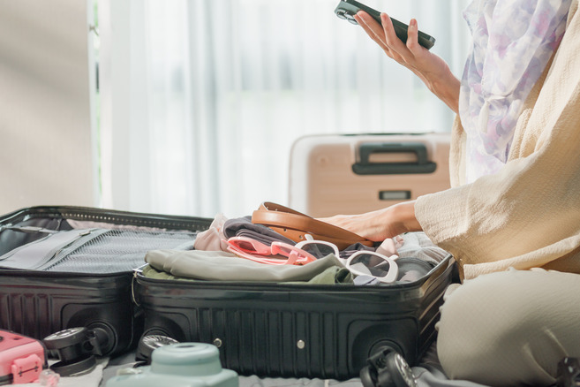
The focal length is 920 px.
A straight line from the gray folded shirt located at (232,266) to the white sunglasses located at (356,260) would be 20 cm long.
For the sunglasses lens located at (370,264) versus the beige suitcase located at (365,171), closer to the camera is the sunglasses lens.
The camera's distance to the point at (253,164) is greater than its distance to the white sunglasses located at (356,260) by 172 cm.
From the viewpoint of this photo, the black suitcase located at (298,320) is 108 cm away.
